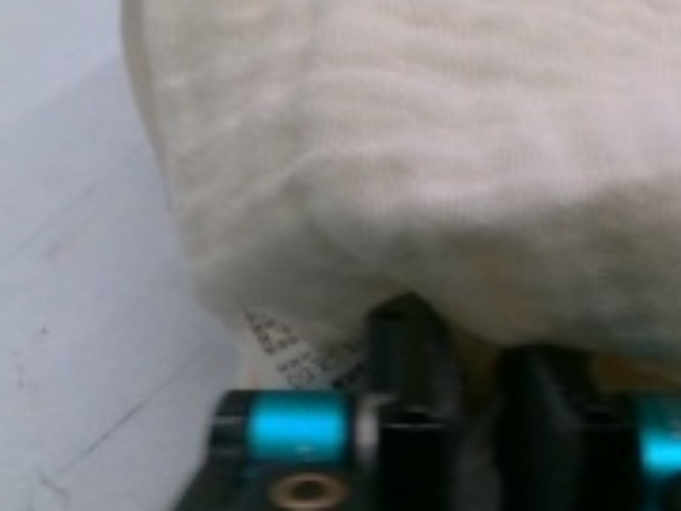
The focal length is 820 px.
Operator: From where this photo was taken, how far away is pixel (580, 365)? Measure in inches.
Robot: roughly 3.3 inches
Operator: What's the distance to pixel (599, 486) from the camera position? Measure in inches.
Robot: roughly 2.9 inches
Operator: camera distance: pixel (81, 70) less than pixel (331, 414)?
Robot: no
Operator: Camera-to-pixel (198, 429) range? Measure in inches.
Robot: roughly 4.5 inches
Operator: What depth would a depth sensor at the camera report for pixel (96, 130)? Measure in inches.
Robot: roughly 5.9 inches
